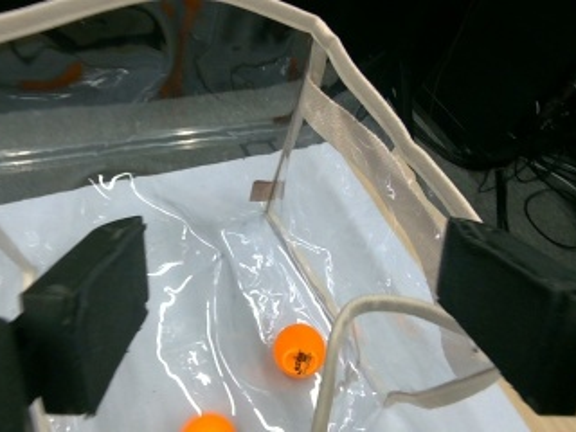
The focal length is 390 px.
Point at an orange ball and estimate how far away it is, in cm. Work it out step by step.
Position in the image: (299, 344)
Edges: (299, 324), (299, 377)
Span in pixels = 377 - 324 = 53 px
Actual span ≈ 3.8 cm
Distance from the camera = focal length · actual span / span in pixels = 390 · 3.8 / 53 = 28.0 cm
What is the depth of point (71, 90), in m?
0.242
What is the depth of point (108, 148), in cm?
30.6
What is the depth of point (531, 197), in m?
1.419
